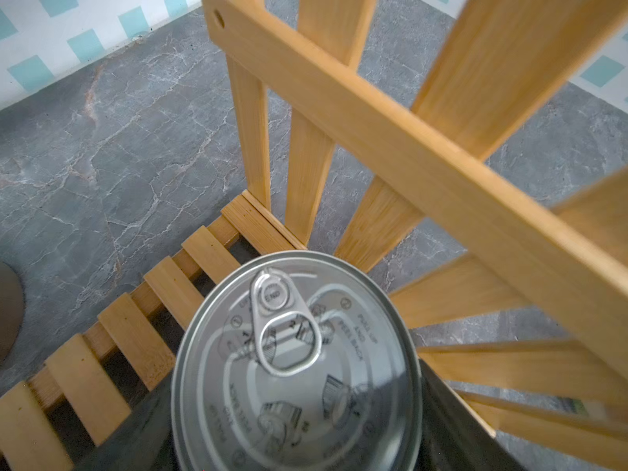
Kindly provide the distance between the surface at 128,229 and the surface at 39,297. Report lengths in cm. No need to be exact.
I get 7 cm.

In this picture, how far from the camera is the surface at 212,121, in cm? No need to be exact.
Approximately 24 cm.

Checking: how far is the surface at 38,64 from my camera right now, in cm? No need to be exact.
About 25 cm from the camera.

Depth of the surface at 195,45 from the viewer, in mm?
I'd say 279 mm.

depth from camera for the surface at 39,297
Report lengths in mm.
Close to 166 mm.

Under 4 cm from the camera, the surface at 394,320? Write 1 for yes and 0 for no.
0

